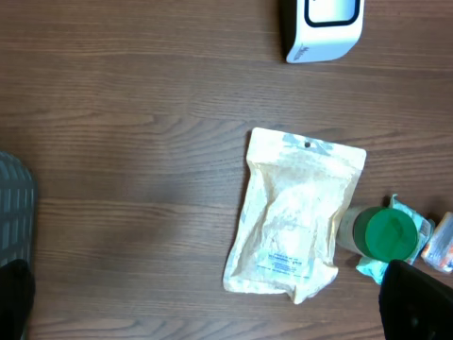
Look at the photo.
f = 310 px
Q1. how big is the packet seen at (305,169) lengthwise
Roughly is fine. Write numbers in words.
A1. Twenty-two centimetres

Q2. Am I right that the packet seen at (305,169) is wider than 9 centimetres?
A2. Yes

